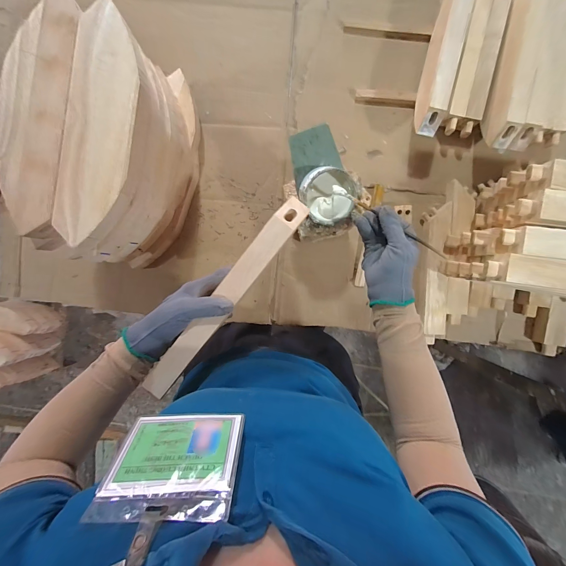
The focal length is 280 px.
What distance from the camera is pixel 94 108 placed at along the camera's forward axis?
15.13 inches

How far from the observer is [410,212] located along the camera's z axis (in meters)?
0.571

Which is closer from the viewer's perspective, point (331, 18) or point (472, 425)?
point (331, 18)

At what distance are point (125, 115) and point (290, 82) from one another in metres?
0.389

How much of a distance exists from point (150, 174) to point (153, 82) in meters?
0.139

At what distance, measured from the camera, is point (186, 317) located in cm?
34.2

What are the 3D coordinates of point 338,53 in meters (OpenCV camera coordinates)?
(0.119, -0.487, 0.599)

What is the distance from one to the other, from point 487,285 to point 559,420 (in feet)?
4.092

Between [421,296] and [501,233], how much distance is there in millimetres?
195

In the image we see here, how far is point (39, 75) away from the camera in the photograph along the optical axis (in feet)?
1.263

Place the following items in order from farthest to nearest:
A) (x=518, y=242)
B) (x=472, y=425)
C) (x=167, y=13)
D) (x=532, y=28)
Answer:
(x=472, y=425) → (x=167, y=13) → (x=532, y=28) → (x=518, y=242)

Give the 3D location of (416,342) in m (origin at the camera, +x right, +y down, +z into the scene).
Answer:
(0.173, 0.077, 0.367)

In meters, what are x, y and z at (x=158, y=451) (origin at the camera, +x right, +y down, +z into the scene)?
(-0.104, 0.140, 0.235)

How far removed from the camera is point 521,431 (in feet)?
4.510

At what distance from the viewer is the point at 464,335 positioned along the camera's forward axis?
1.994ft

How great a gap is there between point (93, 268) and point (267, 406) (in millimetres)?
566

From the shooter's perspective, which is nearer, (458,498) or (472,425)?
(458,498)

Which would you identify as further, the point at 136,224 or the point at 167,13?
the point at 167,13

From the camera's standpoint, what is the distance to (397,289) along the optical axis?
37.3 centimetres

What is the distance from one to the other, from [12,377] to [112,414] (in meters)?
1.229

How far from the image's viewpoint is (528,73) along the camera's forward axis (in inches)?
19.23

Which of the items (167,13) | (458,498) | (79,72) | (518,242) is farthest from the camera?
(167,13)

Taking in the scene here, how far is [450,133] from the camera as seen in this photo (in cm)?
55.2
